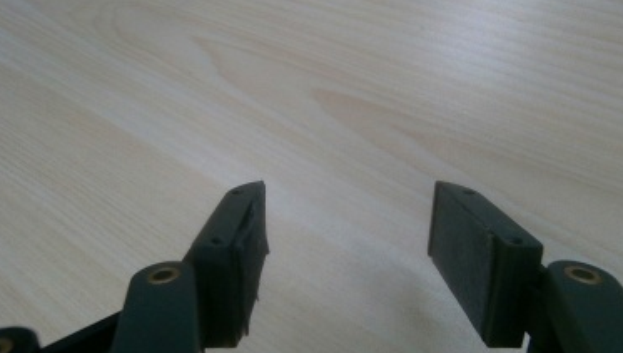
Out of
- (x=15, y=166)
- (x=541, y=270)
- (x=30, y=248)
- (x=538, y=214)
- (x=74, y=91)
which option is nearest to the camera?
(x=541, y=270)

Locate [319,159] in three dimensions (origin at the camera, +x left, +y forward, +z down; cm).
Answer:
(-0.4, 16.4, -0.7)

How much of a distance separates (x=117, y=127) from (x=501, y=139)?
186 mm

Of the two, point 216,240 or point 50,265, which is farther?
point 50,265

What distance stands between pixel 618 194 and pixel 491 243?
0.109 m

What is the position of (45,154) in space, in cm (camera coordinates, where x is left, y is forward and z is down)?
(13.6, 18.6, -1.1)

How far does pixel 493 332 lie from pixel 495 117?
4.57 inches

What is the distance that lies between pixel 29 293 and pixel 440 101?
7.82 inches

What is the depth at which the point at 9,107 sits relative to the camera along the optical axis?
0.677ft

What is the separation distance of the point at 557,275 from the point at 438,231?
0.035 meters

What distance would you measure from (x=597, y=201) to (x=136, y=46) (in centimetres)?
24.6

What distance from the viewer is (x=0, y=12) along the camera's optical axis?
0.833 ft

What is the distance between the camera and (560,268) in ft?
0.218

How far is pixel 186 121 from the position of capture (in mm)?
185

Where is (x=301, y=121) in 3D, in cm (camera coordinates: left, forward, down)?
(0.5, 17.6, -2.7)

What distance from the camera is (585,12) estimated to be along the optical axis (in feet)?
0.611

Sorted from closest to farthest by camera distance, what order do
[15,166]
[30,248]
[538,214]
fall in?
1. [538,214]
2. [30,248]
3. [15,166]

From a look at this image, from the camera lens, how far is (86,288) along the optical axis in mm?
149

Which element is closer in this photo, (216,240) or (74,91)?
(216,240)

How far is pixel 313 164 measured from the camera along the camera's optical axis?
0.163 meters

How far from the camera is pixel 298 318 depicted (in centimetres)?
13.3

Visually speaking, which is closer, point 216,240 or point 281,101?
point 216,240

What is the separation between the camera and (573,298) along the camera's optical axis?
2.32 inches
